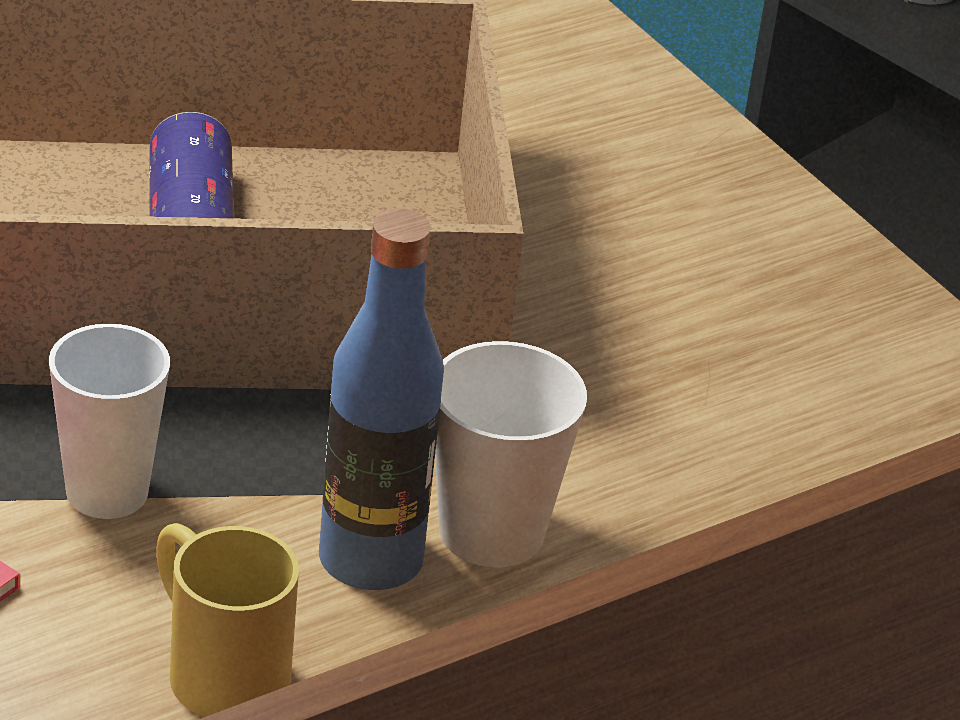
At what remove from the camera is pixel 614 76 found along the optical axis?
2127mm

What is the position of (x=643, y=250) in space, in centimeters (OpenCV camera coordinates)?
(10.7, -7.2, 196.5)

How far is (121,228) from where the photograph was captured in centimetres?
173.5

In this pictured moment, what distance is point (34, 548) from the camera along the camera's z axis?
5.539 ft

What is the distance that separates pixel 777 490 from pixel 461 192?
33.7 cm

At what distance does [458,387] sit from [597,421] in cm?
14.8

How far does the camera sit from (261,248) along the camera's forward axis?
1.752 m

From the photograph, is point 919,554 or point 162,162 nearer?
point 919,554

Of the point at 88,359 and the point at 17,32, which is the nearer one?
the point at 88,359

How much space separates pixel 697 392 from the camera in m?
1.853

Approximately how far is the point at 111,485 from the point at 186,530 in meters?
0.105

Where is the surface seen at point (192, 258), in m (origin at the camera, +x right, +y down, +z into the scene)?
(-0.167, -0.059, 1.752)

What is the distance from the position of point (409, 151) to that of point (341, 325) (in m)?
0.263

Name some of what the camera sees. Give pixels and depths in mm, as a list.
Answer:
- cup (108,415): 1654 mm
- bottle (383,418): 1610 mm

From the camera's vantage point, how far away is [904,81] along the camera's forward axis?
327.3cm

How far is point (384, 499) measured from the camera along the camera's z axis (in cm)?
164.5

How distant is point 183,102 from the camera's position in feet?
6.511

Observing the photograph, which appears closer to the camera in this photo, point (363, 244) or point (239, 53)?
point (363, 244)
